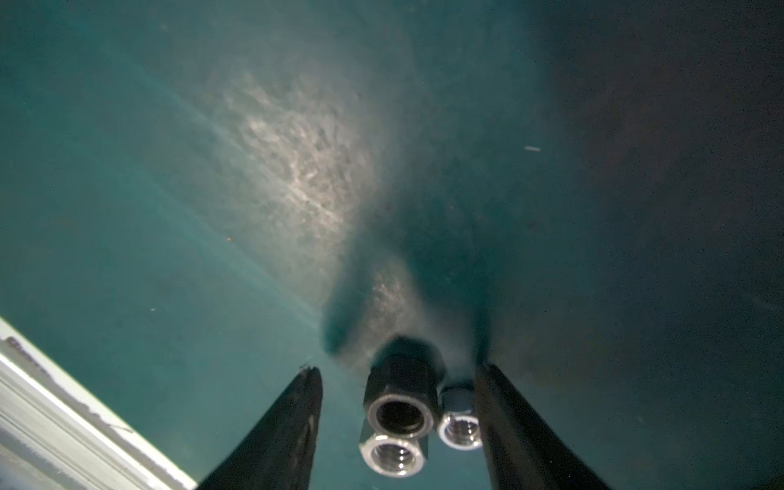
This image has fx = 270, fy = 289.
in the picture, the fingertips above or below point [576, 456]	Above.
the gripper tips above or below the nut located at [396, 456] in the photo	Above.
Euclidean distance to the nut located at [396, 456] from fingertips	2.8 centimetres.
